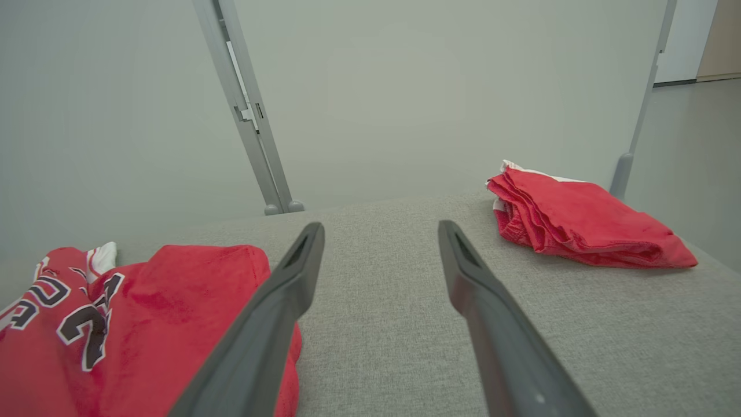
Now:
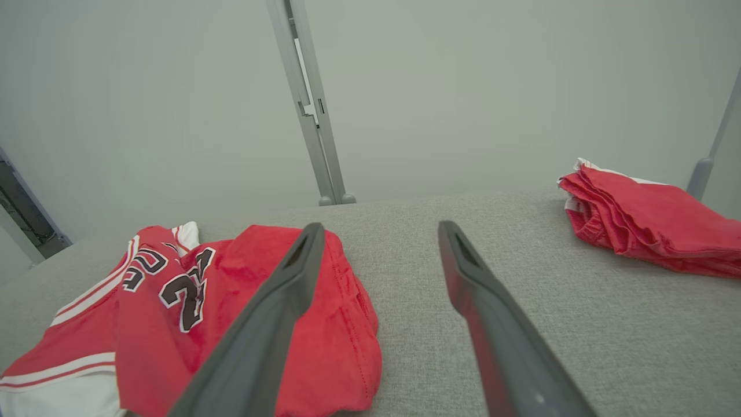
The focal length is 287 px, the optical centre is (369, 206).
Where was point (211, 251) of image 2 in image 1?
[119, 277]
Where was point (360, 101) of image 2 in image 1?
[302, 105]
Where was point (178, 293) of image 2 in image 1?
[81, 327]
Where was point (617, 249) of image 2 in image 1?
[536, 247]
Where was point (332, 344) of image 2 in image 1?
hidden
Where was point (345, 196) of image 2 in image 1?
[291, 203]
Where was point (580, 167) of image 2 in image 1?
[505, 168]
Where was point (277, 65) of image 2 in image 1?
[209, 67]
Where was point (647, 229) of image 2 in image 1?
[561, 227]
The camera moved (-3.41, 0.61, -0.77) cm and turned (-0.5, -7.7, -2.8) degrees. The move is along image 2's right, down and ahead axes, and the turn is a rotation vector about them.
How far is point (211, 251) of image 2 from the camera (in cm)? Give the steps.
Match in image 1: (119, 277)
Lens distortion: too large to triangulate
Estimated depth ~ 29.7 cm
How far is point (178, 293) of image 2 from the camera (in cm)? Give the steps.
Match in image 1: (81, 327)
Lens distortion: too large to triangulate
Estimated depth ~ 26.5 cm
